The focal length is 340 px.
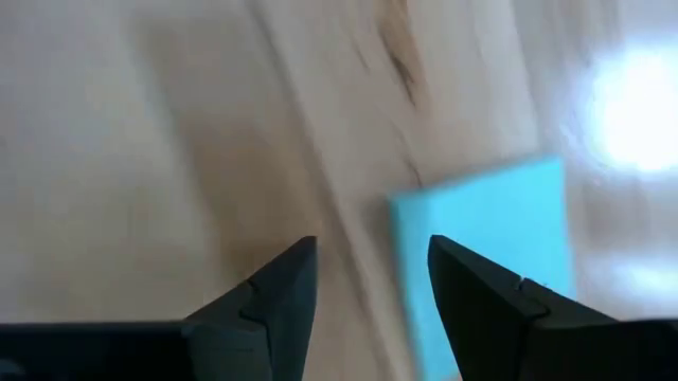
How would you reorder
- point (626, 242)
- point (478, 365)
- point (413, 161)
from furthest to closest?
point (626, 242) → point (413, 161) → point (478, 365)

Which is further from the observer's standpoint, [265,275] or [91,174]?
[91,174]

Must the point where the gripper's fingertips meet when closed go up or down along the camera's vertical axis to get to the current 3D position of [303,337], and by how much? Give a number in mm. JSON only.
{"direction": "down", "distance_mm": 18}

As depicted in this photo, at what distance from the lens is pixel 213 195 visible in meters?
0.109

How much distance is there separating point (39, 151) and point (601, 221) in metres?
0.208

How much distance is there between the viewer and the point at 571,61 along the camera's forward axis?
140 mm

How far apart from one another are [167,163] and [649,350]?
0.372 feet

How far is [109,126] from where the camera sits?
0.100m

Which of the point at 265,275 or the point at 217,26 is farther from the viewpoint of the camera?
the point at 217,26

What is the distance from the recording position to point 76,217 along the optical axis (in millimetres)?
99

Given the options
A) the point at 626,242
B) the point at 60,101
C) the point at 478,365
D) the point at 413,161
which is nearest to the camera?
the point at 478,365

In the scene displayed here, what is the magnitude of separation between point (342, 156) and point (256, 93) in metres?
0.035

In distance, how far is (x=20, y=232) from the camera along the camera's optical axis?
0.096 metres

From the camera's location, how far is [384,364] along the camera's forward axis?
0.422 feet

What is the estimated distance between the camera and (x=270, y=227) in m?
0.114

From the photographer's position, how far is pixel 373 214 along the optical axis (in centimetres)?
12.3

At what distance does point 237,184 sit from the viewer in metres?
0.110

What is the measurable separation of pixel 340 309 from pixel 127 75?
0.332ft

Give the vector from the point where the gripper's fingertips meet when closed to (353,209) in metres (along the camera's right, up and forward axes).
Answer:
(-0.008, 0.012, 0.012)

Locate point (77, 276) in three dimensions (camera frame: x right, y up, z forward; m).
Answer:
(-0.079, -0.025, 0.101)

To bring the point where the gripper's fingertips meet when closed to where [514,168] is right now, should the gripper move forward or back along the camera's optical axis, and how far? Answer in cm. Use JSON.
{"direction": "forward", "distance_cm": 2.7}

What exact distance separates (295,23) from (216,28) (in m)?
0.024

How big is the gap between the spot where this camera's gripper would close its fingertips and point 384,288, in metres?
0.024

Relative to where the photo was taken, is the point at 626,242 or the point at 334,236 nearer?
the point at 334,236

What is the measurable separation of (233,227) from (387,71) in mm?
74

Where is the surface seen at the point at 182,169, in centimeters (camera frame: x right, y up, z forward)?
(-5.0, 0.7, 10.6)

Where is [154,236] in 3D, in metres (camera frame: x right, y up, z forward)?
(-0.059, -0.014, 0.105)
